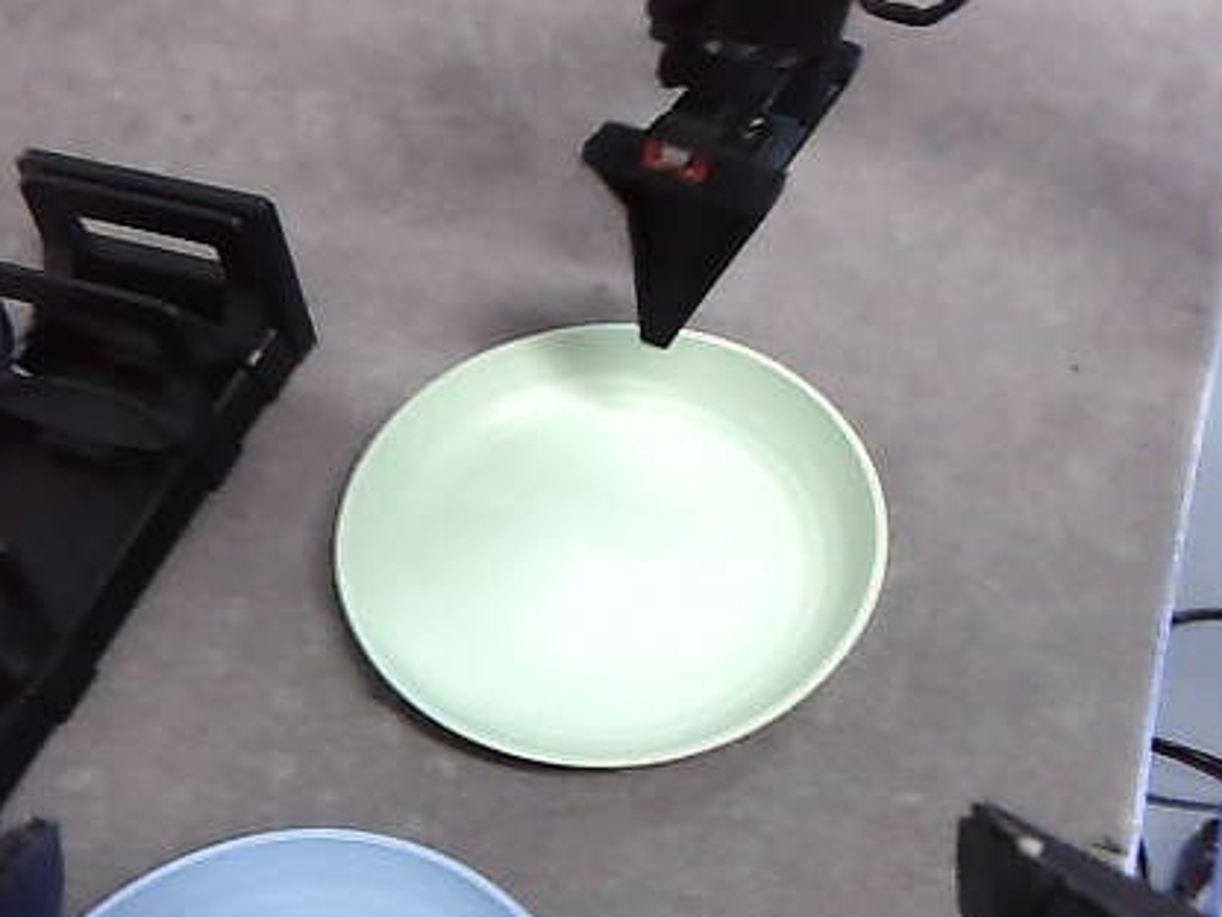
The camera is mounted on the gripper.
true width of the green plate at (612, 542) (centimeters) = 20.3
